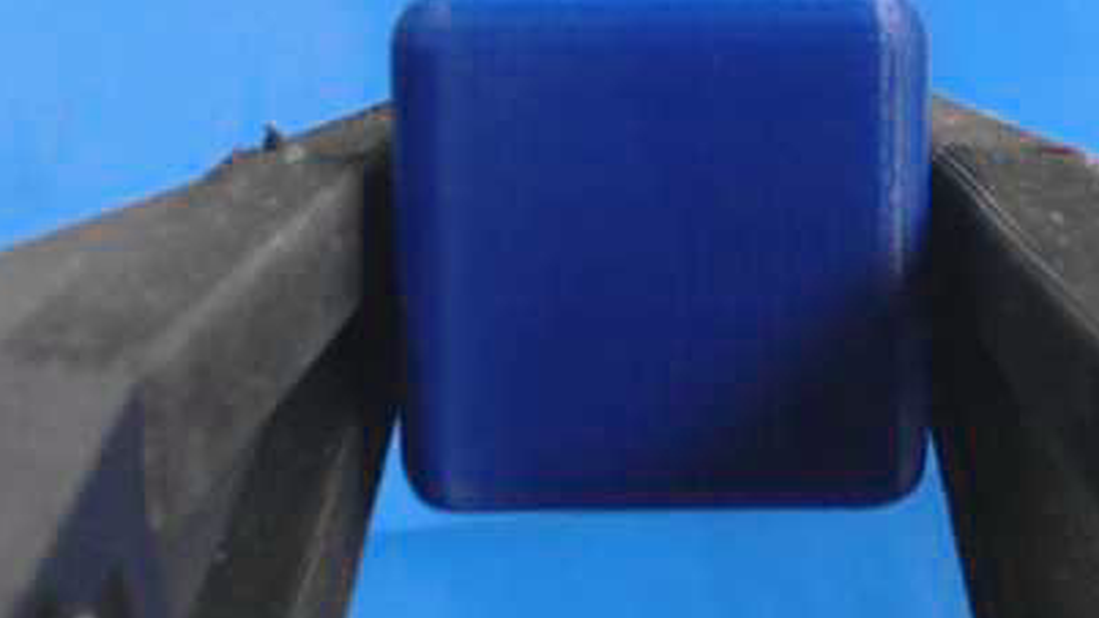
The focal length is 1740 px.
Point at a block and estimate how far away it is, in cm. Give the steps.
Position in the image: (657, 231)
Edge pixels: (393, 240), (924, 234)
Size in the image = √((924 − 393)² + (240 − 234)²) = 531 px
Actual size ≈ 4.2 cm
Depth = focal length × actual size ÷ size in the image = 1740 × 4.2 ÷ 531 = 13.8 cm
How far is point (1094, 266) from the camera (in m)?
0.11
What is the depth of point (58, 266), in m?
0.11
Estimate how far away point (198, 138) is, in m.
0.54
